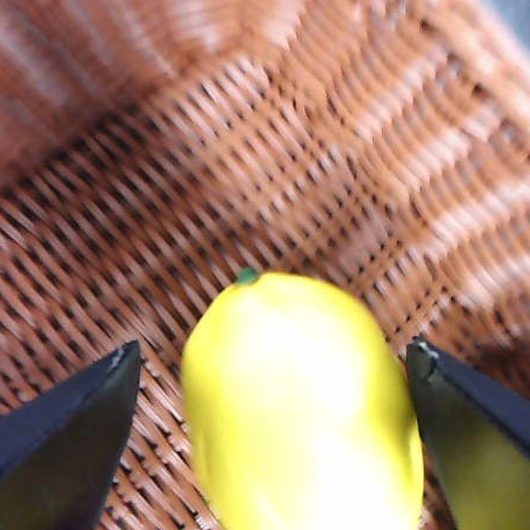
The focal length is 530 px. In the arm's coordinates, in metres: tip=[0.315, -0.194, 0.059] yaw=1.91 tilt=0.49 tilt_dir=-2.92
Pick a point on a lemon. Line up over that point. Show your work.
Lemon: pixel (296, 424)
Where the gripper would land: (275, 356)
Error right in the picture ≈ 0.003 m
Error up in the picture ≈ -0.012 m
Picture right, in the arm's axes = (cos(yaw), sin(yaw)) = (cos(1.91), sin(1.91)) = (-0.333, 0.943)
Picture up, in the arm's axes = (-sin(yaw), cos(yaw)) = (-0.943, -0.333)
Move = error right × picture right + error up × picture up = 0.003 × (-0.333, 0.943) + (-0.012) × (-0.943, -0.333) = (0.010, 0.007) m
Target = tip + move = (0.315, -0.194) + (0.010, 0.007) = (0.325, -0.187) m
Distance to move = √(0.010² + 0.007²) = 0.012 m
Lined up before moving (within 0.02 m)? 0.012 < 0.02, so yes
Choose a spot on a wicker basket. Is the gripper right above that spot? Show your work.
Wicker basket: pixel (384, 166)
Where the gripper would land: (275, 356)
Error right in the picture ≈ 0.037 m
Error up in the picture ≈ 0.058 m
Picture right, in the arm's axes = (cos(yaw), sin(yaw)) = (cos(1.91), sin(1.91)) = (-0.333, 0.943)
Picture up, in the arm's axes = (-sin(yaw), cos(yaw)) = (-0.943, -0.333)
Move = error right × picture right + error up × picture up = 0.037 × (-0.333, 0.943) + 0.058 × (-0.943, -0.333) = (-0.067, 0.016) m
Target = tip + move = (0.315, -0.194) + (-0.067, 0.016) = (0.248, -0.178) m
Distance to move = √((-0.067)² + 0.016²) = 0.069 m
Lined up (within 0.02 m)? 0.069 ≥ 0.02, so no
